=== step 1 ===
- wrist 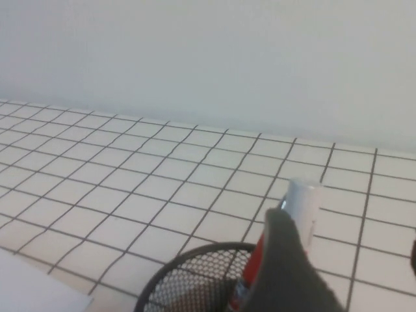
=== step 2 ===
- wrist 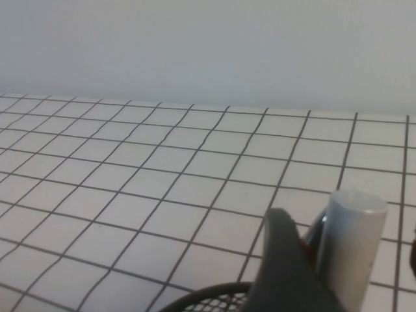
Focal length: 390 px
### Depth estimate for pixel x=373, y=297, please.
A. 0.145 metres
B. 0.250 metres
B. 0.250 metres

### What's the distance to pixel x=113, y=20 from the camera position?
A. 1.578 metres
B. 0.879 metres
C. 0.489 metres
C. 0.489 metres

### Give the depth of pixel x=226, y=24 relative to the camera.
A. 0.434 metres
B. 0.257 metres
A. 0.434 metres

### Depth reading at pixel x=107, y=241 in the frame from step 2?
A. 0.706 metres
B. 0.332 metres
B. 0.332 metres

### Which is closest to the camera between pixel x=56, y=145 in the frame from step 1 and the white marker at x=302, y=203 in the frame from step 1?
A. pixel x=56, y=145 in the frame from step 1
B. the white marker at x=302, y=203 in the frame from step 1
B. the white marker at x=302, y=203 in the frame from step 1

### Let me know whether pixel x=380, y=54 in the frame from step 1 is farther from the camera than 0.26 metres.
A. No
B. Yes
B. Yes

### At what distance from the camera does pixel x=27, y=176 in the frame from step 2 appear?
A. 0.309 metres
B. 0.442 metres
B. 0.442 metres

